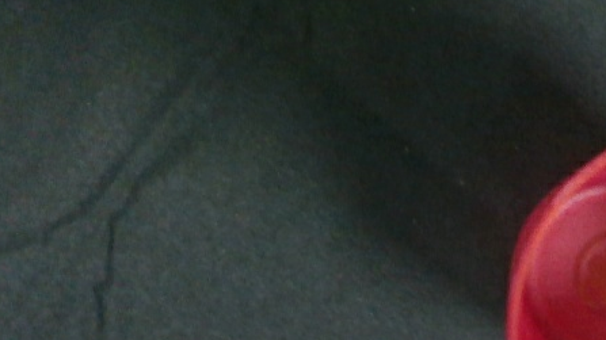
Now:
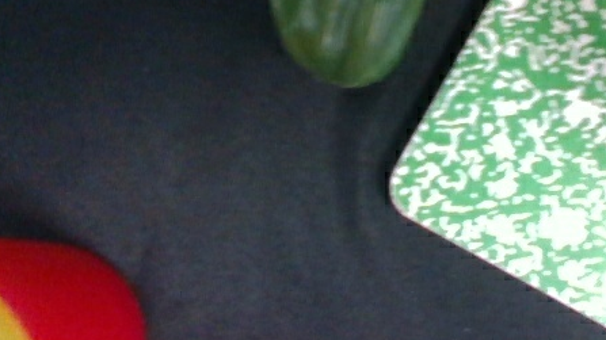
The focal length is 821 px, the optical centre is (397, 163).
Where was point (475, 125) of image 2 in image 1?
out of view
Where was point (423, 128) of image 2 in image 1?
out of view
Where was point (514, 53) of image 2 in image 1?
out of view
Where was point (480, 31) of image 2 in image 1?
out of view
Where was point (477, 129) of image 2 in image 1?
out of view
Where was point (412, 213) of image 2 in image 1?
out of view
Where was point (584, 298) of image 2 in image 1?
out of view
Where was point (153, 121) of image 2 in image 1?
out of view
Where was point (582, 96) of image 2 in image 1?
out of view
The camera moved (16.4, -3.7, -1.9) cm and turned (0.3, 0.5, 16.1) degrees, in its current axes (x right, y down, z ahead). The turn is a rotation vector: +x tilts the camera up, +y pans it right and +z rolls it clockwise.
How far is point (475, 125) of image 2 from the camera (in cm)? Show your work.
Match in image 1: out of view, so can't triangulate
Estimated depth: about 23.3 cm
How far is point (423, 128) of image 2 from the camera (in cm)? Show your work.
Match in image 1: out of view, so can't triangulate
Estimated depth: about 23.3 cm
